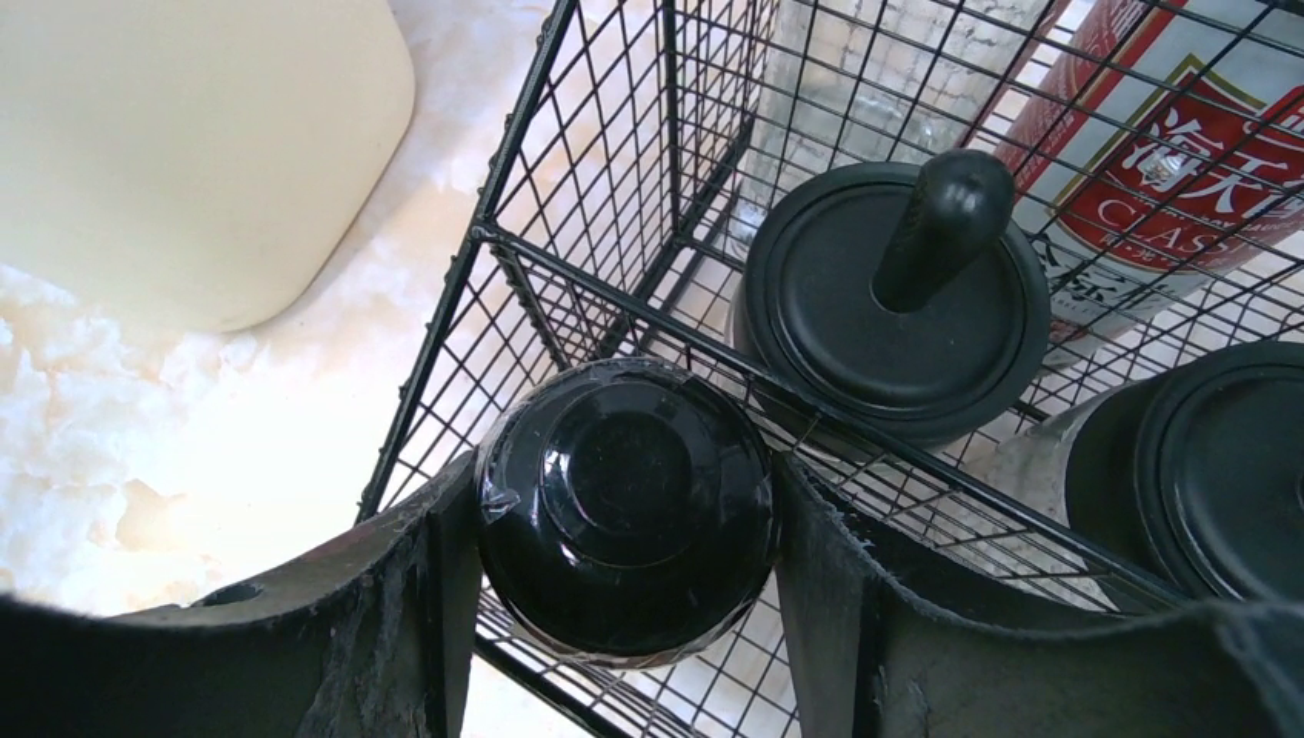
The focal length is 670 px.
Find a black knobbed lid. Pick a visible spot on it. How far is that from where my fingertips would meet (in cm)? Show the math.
Where the fingertips would meet: pixel (634, 465), depth ≈ 14.9 cm
Black knobbed lid: pixel (894, 295), depth ≈ 12.7 cm
Ahead = object depth - fingertip depth = 12.7 - 14.9 = -2.2 cm
Right of the fingertips ≈ 5.0 cm
Down from the fingertips ≈ -3.5 cm
Distance = √(ahead² + right² + down²) = √((-2.2)² + 5.0² + (-3.5)²) = 6.5 cm
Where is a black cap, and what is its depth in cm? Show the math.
Pixel: (1192, 508)
Edge pixels: (1185, 366), (1185, 588)
Apparent size = 588 - 366 = 222 px
Physical size ≈ 4.1 cm
Depth = focal length × physical size / apparent size = 670 × 4.1 / 222 = 12.4 cm
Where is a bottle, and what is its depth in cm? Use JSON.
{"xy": [1129, 252], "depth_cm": 14.8}
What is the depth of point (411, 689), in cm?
9.2
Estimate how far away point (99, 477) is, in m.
0.285
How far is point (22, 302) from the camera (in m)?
0.315
